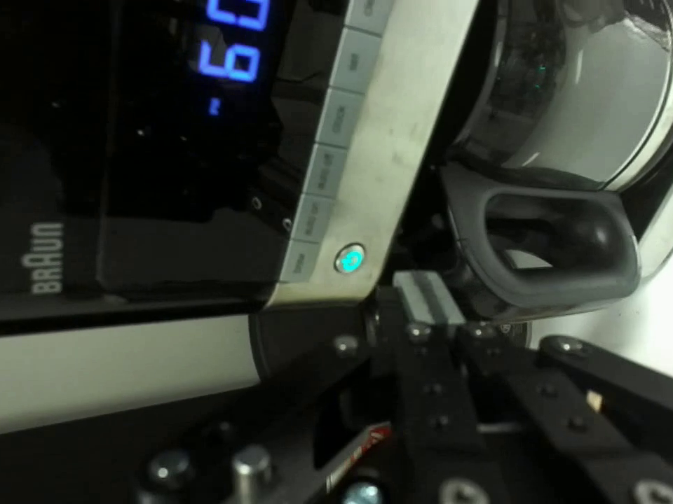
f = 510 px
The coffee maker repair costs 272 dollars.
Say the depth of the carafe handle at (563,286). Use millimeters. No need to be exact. Maybe 241 millimetres.
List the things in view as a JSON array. ["coffee maker", "glass carafe", "carafe handle", "digital display", "control buttons", "lit round button", "robot gripper"]
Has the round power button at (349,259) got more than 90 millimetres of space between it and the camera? yes
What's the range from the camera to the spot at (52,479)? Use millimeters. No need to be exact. Somewhere near 407 millimetres.
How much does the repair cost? 272 dollars
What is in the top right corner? A glass carafe
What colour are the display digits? Blue
